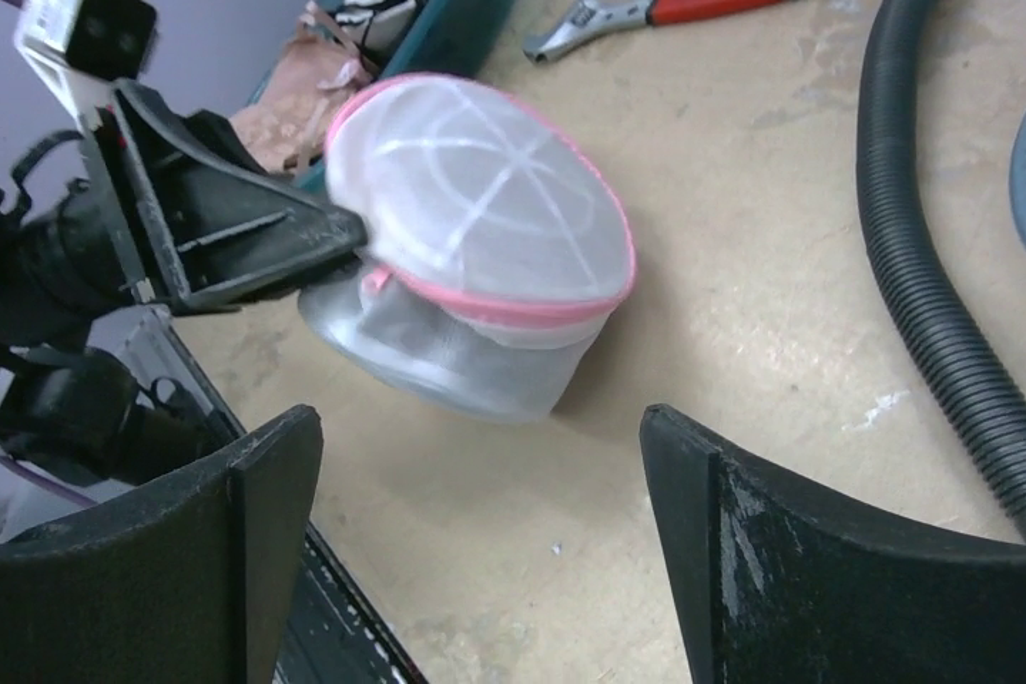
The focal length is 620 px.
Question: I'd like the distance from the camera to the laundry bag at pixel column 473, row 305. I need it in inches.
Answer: 10.1 inches

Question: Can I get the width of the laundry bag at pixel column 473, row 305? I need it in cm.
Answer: 14.7 centimeters

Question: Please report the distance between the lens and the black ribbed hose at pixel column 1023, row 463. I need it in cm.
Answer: 20.7 centimeters

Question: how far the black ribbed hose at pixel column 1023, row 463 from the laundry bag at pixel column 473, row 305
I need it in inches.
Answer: 8.0 inches

